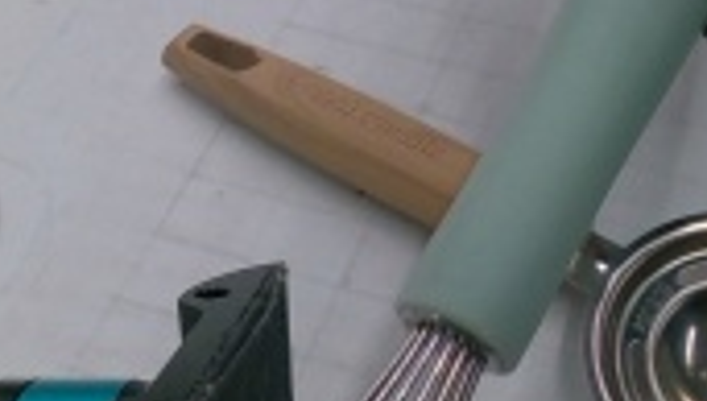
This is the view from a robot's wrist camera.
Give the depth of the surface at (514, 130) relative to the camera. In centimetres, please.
14.6 centimetres
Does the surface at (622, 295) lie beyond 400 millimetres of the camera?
no
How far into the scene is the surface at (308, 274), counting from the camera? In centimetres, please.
21.1 centimetres
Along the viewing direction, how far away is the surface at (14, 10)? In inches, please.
10.8 inches
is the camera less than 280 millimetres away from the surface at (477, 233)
yes
